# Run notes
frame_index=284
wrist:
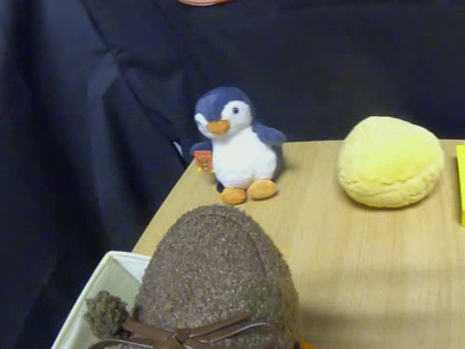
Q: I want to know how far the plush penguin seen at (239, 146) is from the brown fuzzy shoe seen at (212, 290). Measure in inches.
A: 18.0 inches.
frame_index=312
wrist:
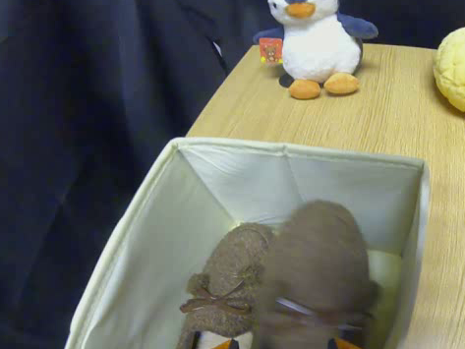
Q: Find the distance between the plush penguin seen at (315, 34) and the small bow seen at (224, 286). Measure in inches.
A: 16.1 inches.
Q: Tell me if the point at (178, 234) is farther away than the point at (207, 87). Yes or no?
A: No.
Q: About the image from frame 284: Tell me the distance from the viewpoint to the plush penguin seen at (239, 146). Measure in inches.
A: 22.6 inches.
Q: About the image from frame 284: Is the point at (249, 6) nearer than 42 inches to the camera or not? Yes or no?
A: Yes.
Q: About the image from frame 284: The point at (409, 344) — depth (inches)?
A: 11.1 inches.
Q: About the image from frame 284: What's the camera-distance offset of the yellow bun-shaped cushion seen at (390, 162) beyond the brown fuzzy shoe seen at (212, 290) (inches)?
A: 11.1 inches.
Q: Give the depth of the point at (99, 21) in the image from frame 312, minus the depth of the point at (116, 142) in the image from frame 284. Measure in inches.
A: -9.9 inches.
